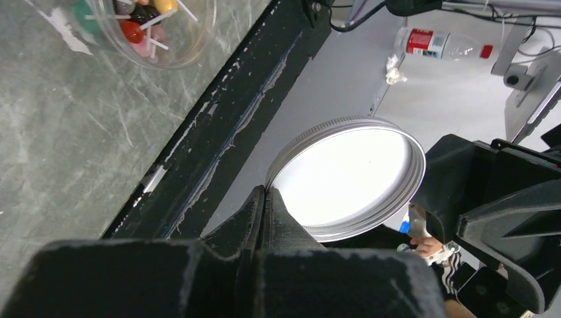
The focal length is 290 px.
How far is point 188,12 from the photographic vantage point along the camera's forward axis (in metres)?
0.250

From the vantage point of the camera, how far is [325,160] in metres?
0.144

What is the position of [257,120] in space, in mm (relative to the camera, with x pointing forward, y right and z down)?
(388, -30, -55)

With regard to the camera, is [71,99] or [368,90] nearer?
[71,99]

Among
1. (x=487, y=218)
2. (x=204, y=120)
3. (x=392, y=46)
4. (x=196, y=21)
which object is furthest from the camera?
(x=392, y=46)

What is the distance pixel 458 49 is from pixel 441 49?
4.1cm

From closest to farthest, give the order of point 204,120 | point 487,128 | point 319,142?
point 319,142 → point 204,120 → point 487,128

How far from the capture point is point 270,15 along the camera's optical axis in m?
0.341

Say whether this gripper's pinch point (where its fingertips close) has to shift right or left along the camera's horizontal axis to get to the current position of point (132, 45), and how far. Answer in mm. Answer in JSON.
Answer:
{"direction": "left", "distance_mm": 98}

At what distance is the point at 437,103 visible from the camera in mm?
1314

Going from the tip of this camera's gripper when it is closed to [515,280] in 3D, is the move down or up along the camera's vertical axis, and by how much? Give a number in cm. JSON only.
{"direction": "down", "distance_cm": 6.3}

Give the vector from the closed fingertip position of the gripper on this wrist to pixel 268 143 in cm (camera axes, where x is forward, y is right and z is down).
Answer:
(28.2, -1.1, -4.4)

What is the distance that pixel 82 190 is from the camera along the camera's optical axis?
0.767 feet

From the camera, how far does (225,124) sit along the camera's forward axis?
1.133ft

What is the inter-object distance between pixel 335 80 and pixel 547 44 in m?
0.507

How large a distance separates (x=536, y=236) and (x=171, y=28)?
312 mm

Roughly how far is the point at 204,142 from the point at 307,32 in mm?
225

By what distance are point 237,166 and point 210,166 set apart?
49 mm

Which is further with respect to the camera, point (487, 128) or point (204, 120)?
point (487, 128)

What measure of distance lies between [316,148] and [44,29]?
18.8 cm

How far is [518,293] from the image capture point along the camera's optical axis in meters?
0.199

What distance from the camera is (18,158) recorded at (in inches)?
7.53

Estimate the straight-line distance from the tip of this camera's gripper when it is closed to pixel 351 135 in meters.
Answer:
0.052

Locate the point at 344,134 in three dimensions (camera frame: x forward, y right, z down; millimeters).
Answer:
(135, 31, -12)

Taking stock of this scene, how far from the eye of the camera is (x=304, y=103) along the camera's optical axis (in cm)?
48.1

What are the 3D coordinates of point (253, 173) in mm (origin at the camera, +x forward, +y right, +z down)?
(430, -39, 19)

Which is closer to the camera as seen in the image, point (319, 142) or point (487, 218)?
point (319, 142)
